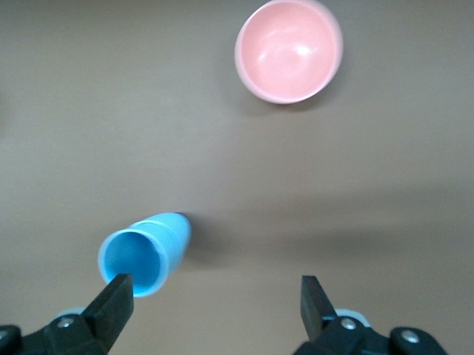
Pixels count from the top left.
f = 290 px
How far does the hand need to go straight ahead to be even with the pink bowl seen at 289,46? 0.281 meters forward.
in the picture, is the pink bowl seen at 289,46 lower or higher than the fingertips In the picture, the pink bowl seen at 289,46 appears higher than the fingertips.
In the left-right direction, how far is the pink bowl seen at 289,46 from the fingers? Best guess: 0.087 meters right.
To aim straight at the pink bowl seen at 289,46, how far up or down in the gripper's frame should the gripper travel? Offset is 0.223 meters up.
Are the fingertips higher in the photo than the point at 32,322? Yes.
